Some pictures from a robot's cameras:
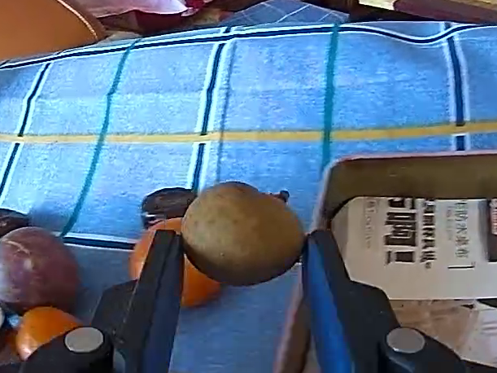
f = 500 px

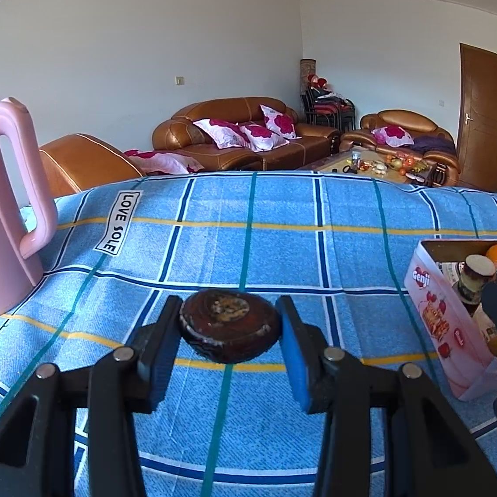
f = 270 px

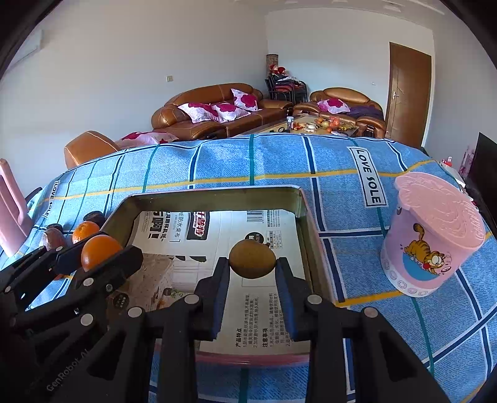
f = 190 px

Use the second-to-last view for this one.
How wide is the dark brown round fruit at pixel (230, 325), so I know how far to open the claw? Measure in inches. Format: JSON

{"estimate_in": 1.6}

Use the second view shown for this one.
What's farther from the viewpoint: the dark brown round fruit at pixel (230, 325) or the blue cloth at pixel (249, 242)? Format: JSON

{"estimate": "blue cloth"}

